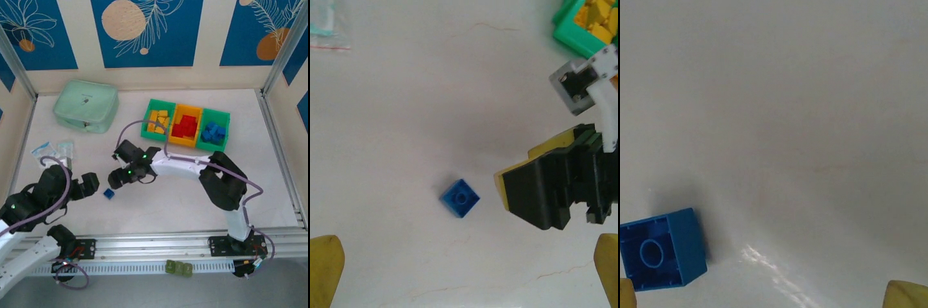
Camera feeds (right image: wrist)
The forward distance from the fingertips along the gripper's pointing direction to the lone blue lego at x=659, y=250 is 4.6 cm.
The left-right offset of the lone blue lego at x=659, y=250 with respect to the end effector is 4.5 cm left.
